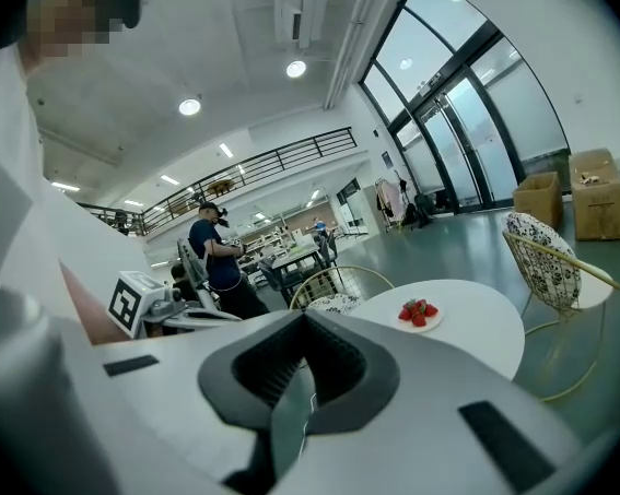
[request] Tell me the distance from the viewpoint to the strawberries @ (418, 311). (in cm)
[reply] 39.1 centimeters
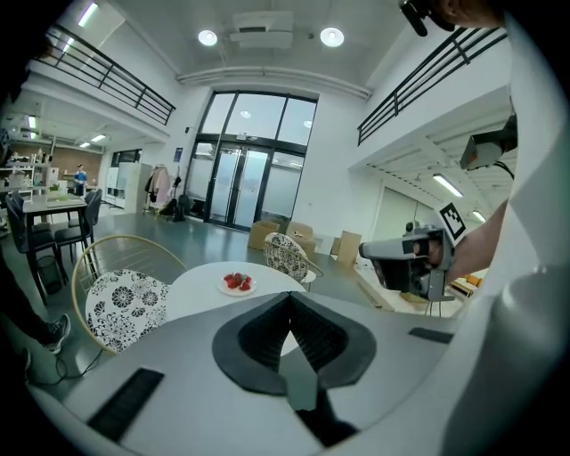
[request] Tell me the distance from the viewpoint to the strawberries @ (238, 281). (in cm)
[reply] 45.4 centimeters
